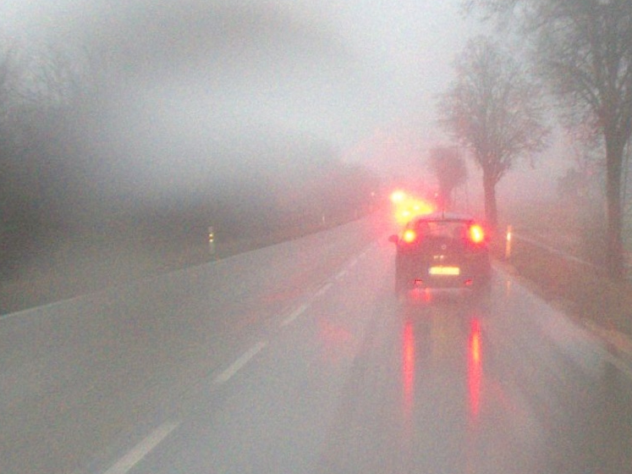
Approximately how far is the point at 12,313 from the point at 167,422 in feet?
32.5

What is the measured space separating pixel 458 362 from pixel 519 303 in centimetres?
137

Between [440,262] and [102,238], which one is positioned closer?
[440,262]

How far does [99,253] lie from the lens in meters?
43.8

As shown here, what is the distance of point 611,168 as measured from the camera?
3814cm

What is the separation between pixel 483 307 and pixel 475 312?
6.4 inches

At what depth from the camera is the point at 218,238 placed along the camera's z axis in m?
43.4

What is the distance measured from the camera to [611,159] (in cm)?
3801

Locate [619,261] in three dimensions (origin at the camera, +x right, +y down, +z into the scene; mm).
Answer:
(8624, 672, 38261)

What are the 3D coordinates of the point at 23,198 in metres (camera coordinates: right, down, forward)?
(-7.88, -1.01, 37.92)

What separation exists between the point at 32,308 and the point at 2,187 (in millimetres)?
17976

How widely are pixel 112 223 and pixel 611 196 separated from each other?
639 inches

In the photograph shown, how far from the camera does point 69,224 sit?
4137 centimetres

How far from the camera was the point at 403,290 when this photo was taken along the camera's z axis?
2241 cm

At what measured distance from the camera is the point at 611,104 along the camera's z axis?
38.5 metres

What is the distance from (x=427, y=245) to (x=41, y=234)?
20017mm

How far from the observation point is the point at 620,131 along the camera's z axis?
38378mm

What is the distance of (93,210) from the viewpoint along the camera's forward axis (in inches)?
1833

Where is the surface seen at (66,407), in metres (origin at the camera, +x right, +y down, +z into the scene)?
(-1.90, 1.25, 10.74)
